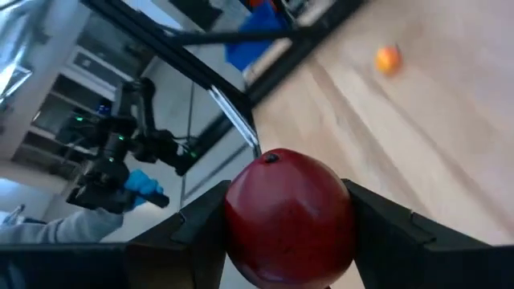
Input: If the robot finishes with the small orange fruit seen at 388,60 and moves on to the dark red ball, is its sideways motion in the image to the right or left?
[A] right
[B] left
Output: B
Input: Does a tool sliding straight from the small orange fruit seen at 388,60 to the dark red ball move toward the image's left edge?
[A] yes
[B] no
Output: A
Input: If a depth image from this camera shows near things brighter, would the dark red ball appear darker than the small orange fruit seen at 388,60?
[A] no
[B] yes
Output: A
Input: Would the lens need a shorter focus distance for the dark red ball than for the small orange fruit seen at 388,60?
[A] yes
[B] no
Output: A
